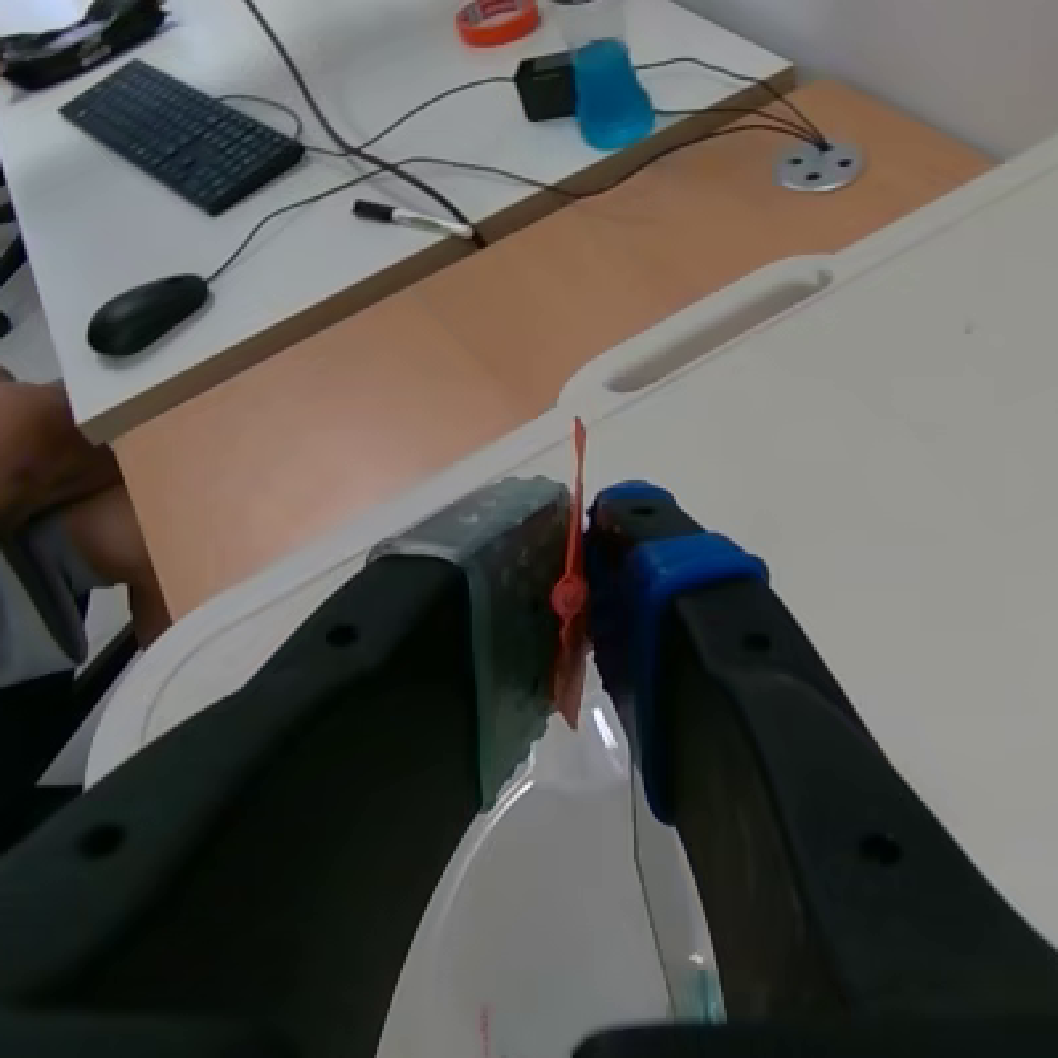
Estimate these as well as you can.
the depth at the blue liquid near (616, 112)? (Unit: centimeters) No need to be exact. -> 91 centimeters
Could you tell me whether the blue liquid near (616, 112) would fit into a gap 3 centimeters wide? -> no
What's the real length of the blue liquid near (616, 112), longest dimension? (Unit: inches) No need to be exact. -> 4 inches
